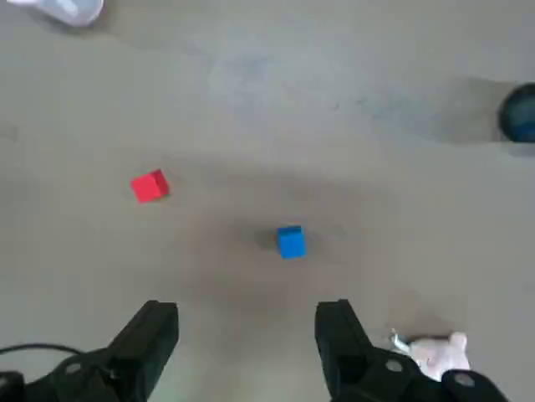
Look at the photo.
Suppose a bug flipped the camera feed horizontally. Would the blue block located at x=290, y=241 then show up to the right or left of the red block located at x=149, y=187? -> Left
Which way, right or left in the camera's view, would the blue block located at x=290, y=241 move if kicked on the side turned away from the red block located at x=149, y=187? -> Left
